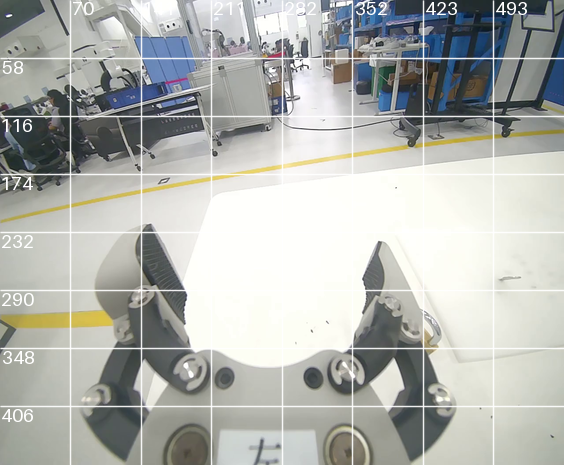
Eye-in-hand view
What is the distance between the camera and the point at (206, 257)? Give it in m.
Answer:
0.39 metres
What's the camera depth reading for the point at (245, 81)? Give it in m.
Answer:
2.63 metres
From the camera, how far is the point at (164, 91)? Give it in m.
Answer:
2.37 metres
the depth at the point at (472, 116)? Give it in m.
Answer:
2.00 metres
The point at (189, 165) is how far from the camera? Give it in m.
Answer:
2.60 metres
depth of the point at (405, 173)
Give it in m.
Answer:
0.47 metres
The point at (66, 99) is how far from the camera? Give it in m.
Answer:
3.01 metres
